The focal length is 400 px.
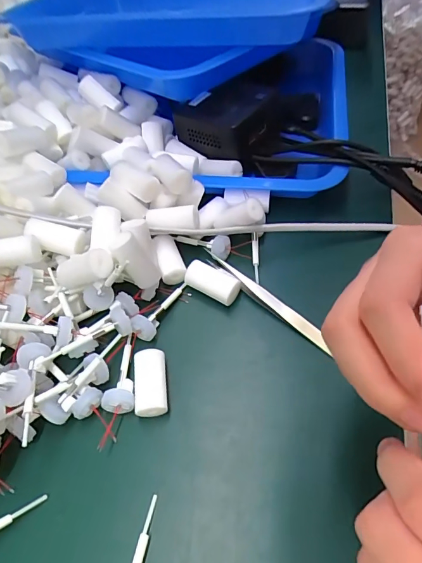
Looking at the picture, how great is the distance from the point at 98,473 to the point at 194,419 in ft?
0.218

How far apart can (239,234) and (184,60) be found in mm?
198

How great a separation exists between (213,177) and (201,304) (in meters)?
0.111

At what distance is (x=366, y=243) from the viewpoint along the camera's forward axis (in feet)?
1.084

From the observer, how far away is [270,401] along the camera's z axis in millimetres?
258

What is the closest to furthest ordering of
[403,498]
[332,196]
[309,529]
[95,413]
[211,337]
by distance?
[403,498], [309,529], [95,413], [211,337], [332,196]

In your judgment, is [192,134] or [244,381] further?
[192,134]

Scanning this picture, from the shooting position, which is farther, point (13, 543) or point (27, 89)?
point (27, 89)

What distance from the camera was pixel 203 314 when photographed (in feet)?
0.995

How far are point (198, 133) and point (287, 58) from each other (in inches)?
6.47

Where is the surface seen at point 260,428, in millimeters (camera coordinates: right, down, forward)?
(31, 93, 249)

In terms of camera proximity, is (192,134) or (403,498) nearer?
(403,498)

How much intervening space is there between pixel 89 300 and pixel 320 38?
0.402 meters

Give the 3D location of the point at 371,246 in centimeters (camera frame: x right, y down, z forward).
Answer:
(13.5, -2.9, 33.2)

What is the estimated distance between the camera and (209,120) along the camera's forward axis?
349 millimetres

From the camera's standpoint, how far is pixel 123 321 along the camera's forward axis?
277 mm

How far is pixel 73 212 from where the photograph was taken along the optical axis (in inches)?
13.00

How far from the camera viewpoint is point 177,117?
1.208ft

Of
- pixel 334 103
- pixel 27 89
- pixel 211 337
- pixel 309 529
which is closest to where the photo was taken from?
pixel 309 529

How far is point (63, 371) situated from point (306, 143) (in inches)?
10.57

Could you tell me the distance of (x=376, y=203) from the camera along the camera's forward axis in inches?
14.22

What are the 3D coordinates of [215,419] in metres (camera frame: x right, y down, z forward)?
(0.003, 0.089, 0.256)

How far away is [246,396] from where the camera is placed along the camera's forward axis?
263 millimetres
